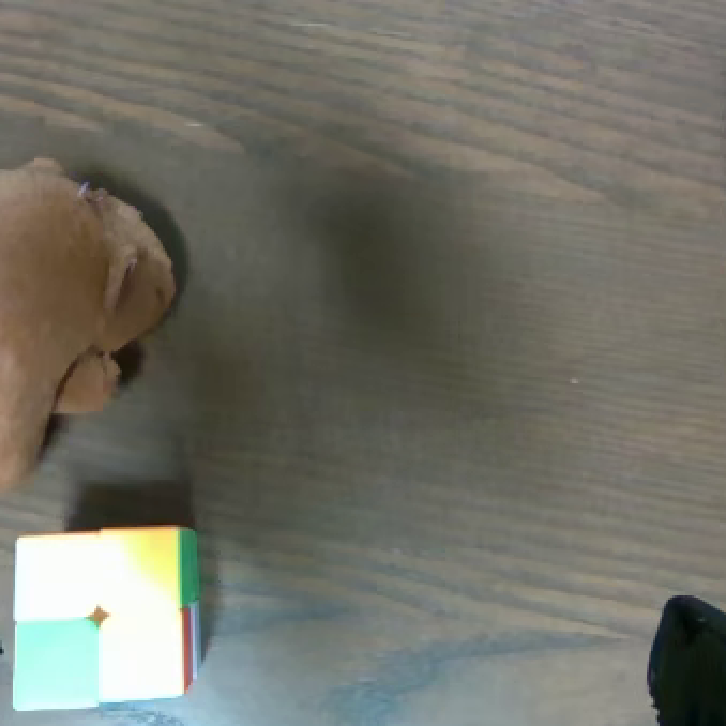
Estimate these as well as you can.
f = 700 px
Distance from the fingertips to the small coloured puzzle cube: 0.129 m.
